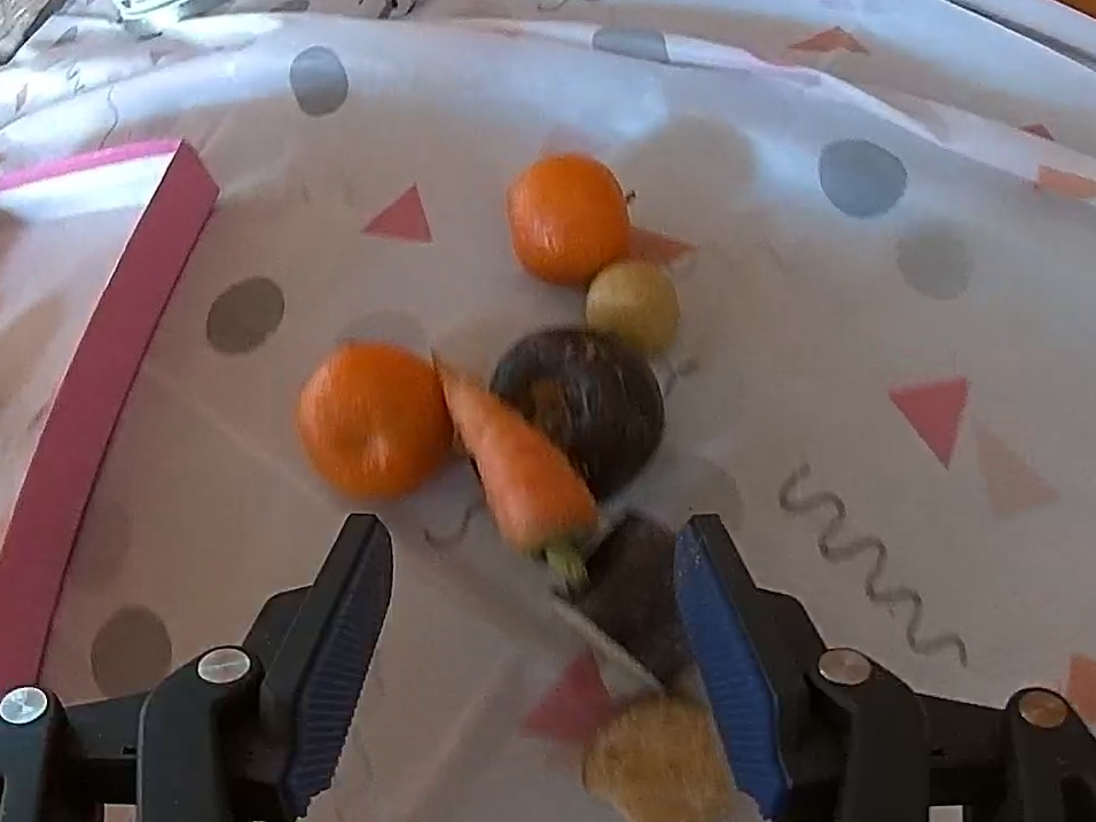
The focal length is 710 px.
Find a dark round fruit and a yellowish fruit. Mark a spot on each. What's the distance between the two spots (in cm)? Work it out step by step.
Dark round fruit: pixel (581, 388), depth ≈ 17.0 cm
Yellowish fruit: pixel (633, 299), depth ≈ 19.0 cm
Offset in the image plane ≈ 2.7 cm
Depth offset = 19.0 − 17.0 = 2.0 cm
Straight-line distance = √(offset in the image plane² + depth offset²) = √(2.7² + 2.0²) = 3.4 cm
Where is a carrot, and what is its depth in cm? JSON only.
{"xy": [537, 501], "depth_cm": 14.4}
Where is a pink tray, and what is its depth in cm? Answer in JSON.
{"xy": [46, 279], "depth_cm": 26.7}
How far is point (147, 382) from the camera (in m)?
0.224
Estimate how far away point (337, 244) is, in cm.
24.3
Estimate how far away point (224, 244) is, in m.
0.253
